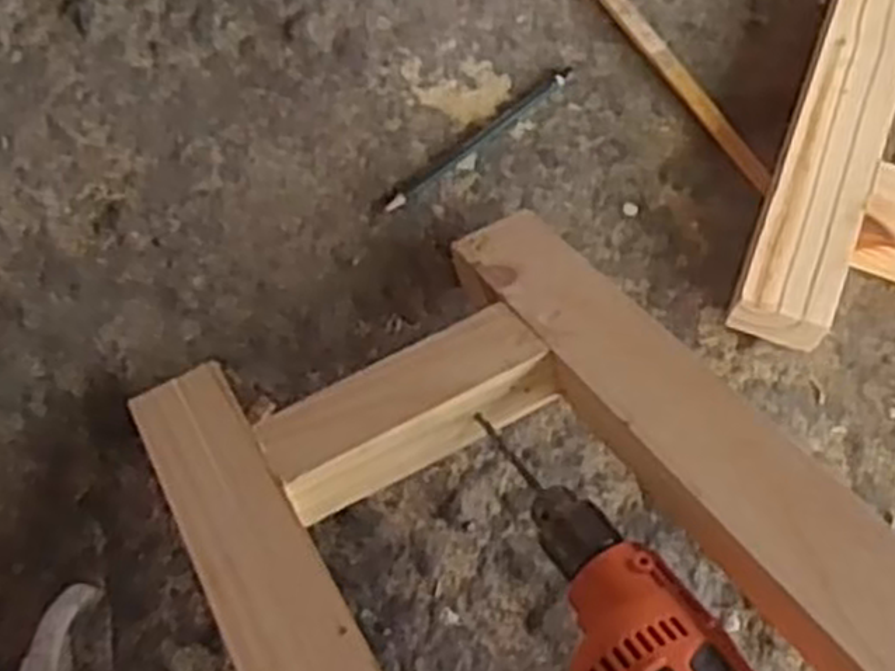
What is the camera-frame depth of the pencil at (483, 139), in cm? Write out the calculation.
Opposite edges: (380, 212), (572, 69)
True span across the line of sight ≈ 15.4 cm
Span in pixels = √((572 - 380)² + (212 - 69)²) = 239 px
Focal length ≈ 1070 px
Distance = focal length · true span / span in pixels = 1070 · 15.4 / 239 = 68.9 cm
